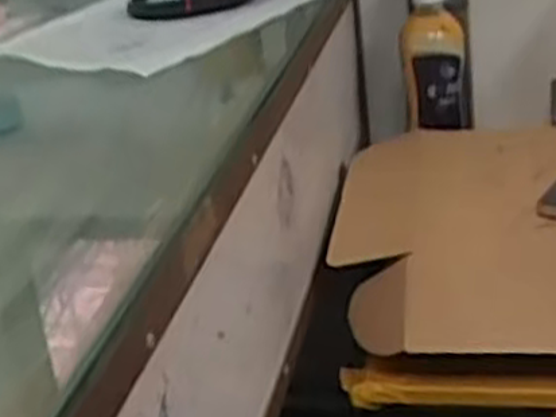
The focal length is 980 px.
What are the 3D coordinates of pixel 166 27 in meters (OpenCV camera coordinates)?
(-0.094, -0.153, 0.824)

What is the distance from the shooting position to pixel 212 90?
105.6 cm

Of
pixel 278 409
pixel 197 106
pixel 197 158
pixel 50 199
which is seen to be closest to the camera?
pixel 278 409

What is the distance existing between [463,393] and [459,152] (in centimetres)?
25.4

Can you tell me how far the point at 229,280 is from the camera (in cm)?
70.0

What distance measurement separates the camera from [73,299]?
1.453 meters

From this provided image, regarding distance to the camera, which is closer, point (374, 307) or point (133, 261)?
point (374, 307)

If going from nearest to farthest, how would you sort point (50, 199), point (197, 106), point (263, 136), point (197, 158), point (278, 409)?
point (263, 136)
point (278, 409)
point (197, 106)
point (197, 158)
point (50, 199)

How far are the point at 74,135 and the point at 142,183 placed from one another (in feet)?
0.491

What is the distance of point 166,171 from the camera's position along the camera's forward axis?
1.255 meters

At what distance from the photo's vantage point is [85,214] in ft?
4.494

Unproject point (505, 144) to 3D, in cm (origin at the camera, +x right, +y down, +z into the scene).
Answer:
(20.6, -5.8, 88.8)

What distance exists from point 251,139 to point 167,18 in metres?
0.284

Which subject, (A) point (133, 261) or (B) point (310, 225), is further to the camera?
(A) point (133, 261)

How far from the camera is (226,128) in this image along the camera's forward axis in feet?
3.673

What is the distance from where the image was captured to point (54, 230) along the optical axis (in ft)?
4.640

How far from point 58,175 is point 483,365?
0.736 metres

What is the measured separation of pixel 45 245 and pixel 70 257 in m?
0.042

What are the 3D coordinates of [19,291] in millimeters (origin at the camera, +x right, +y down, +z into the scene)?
(-350, 112, 1345)

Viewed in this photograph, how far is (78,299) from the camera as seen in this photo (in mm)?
1452

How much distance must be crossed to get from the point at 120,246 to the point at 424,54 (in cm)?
61.7

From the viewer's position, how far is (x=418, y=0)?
0.975 meters

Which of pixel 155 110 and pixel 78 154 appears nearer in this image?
pixel 155 110
